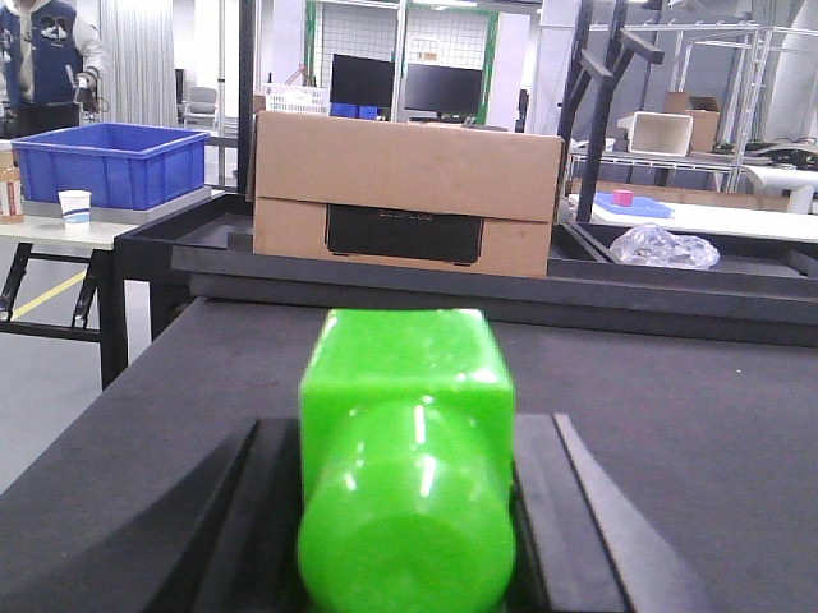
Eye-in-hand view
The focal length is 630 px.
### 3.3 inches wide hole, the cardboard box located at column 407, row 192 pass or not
nope

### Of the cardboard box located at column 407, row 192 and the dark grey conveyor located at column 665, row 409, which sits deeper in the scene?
That would be the cardboard box.

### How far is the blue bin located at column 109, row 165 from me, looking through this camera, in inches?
About 56.1 inches.

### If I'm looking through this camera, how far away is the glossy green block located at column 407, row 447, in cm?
About 8.2 centimeters.

